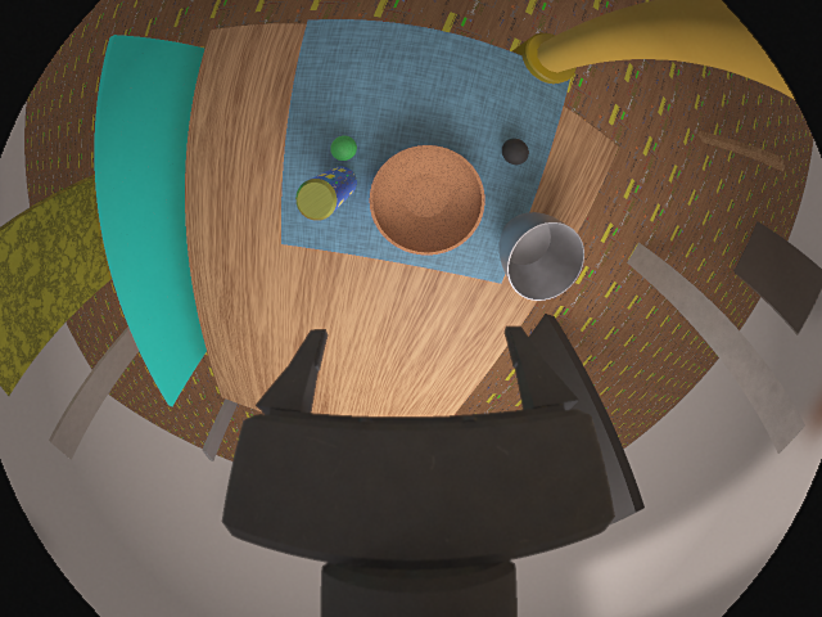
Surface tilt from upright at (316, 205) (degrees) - 90 degrees
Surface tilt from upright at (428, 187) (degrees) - 90 degrees
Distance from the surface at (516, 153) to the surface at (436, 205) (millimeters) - 154 mm
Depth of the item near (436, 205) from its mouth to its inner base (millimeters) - 50 mm
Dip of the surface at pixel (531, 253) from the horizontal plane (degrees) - 0 degrees
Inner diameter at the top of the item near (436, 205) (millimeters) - 158 mm
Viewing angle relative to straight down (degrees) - 36 degrees
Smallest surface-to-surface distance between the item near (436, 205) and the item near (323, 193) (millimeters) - 29 mm
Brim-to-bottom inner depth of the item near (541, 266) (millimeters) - 95 mm
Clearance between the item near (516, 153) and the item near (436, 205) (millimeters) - 58 mm
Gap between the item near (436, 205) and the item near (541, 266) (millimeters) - 47 mm
